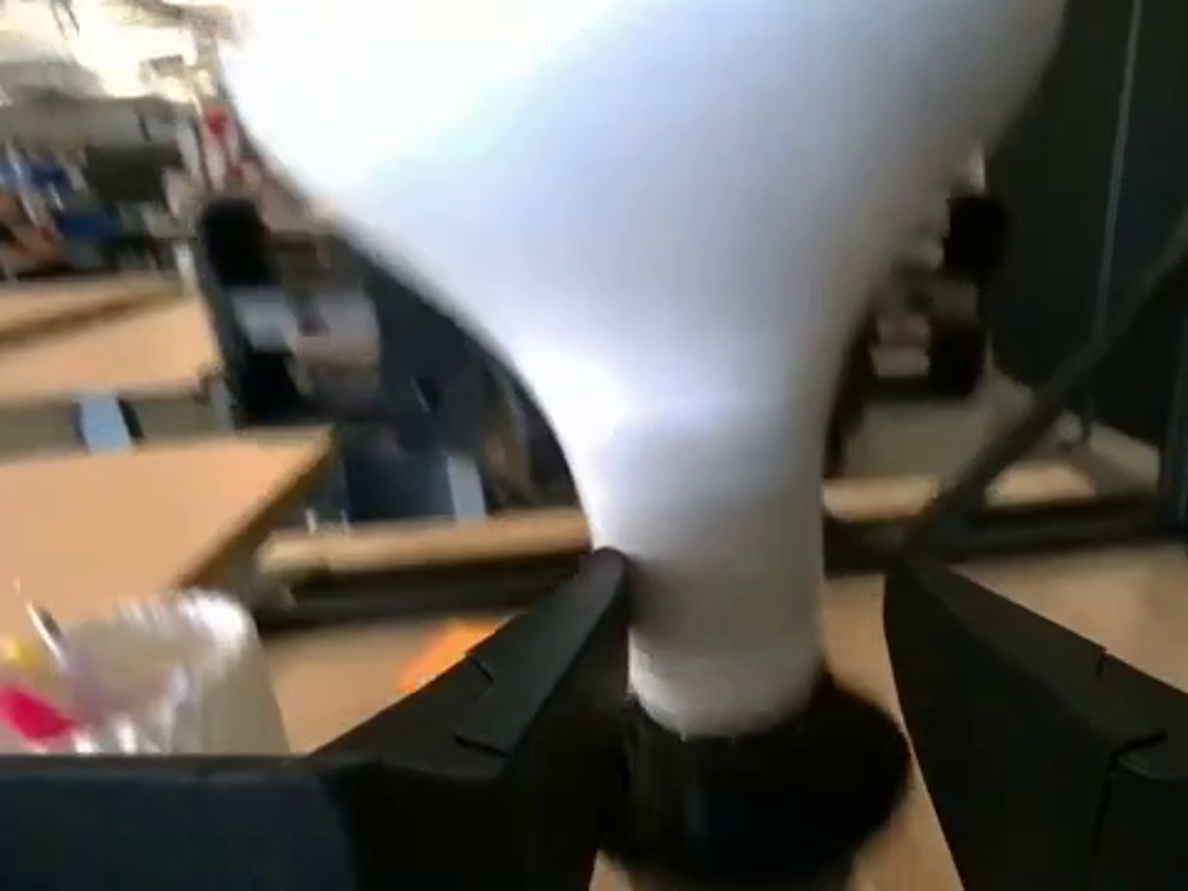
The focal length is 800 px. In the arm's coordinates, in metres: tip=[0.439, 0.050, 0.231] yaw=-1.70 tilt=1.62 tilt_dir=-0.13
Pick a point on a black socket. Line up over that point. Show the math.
Black socket: at (756, 766)
Where the gripper would land: (772, 593)
Gap right in the picture ≈ -0.003 m
Gap up in the picture ≈ 0.003 m
Picture right, in the arm's axes = (cos(yaw), sin(yaw)) = (cos(-1.70), sin(-1.70)) = (-0.129, -0.992)
Picture up, in the arm's axes = (-sin(yaw), cos(yaw)) = (0.992, -0.129)
Move = gap right × picture right + gap up × picture up = -0.003 × (-0.129, -0.992) + 0.003 × (0.992, -0.129) = (0.003, 0.003) m
Goal = tip + move = (0.439, 0.050) + (0.003, 0.003) = (0.442, 0.053) m
Distance to move = √(0.003² + 0.003²) = 0.004 m
Lined up before the move (within 0.02 m)? 0.004 < 0.02, so yes
